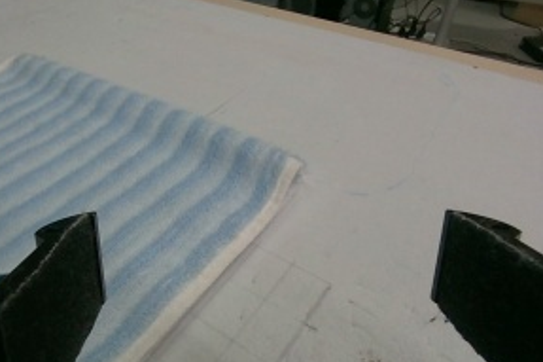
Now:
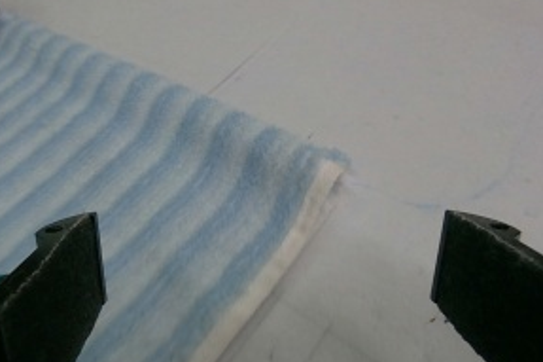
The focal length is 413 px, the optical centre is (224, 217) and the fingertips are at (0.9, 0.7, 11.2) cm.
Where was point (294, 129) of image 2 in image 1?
[267, 139]
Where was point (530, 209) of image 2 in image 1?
[425, 197]
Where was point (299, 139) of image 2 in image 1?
[272, 144]
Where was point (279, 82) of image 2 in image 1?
[256, 109]
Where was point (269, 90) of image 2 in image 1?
[250, 114]
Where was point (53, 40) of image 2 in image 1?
[79, 75]
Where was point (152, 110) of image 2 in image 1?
[162, 125]
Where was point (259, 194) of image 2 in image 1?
[245, 179]
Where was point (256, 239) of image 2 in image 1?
[242, 208]
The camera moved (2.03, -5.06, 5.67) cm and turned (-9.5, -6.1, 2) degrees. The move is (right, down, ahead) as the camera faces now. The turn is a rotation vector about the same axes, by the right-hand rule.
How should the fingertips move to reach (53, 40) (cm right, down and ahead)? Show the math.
In image 1: (79, 75)
Lens distortion: small
Without the rotation = (79, 75) rotated by (9.5, 6.1, -2) degrees = (112, 4)
Disparity in x = 112 − 53 = 59 px
Pixels from centre = 112 − 224 = -112 px
Depth = (focal length × move right − pixels from centre × move ahead) ÷ disparity = (413 × 2.03 − (-112) × 5.67) ÷ 59 = (838.39 − (-635.04)) ÷ 59 = 1473.43 ÷ 59 = 25.0 cm
Right of the camera = (x − centre x) × depth ÷ focal length = (53 − 224) × 25.0 ÷ 413 = -10.4 cm
Down from the camera = (y − centre y) × depth ÷ focal length = (40 − 217) × 25.0 ÷ 413 = -10.7 cm
From the fingertips = (right, down, depth) − fingertips = (-10.4, -10.7, 25.0) − (0.9, 0.7, 11.2) = (-11.3, -11.4, 13.8) cm
Would closing now pinch that exact spot? no
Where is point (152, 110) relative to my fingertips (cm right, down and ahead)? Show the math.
In image 1: (162, 125)
Lens distortion: small
Without the rotation = (162, 125) rotated by (9.5, 6.1, -2) degrees = (200, 53)
Disparity in y = 53 − 110 = -57 px
Pixels from centre = 53 − 217 = -164 px
Depth = (focal length × move down − pixels from centre × move ahead) ÷ disparity = (413 × (-5.06) − (-164) × 5.67) ÷ (-57) = (-2089.78 − (-929.88)) ÷ (-57) = -1159.9 ÷ (-57) = 20.3 cm
Right of the camera = (x − centre x) × depth ÷ focal length = (152 − 224) × 20.3 ÷ 413 = -3.5 cm
Down from the camera = (y − centre y) × depth ÷ focal length = (110 − 217) × 20.3 ÷ 413 = -5.3 cm
From the fingertips = (right, down, depth) − fingertips = (-3.5, -5.3, 20.3) − (0.9, 0.7, 11.2) = (-4.4, -6.0, 9.1) cm
Would closing now pinch that exact spot? no
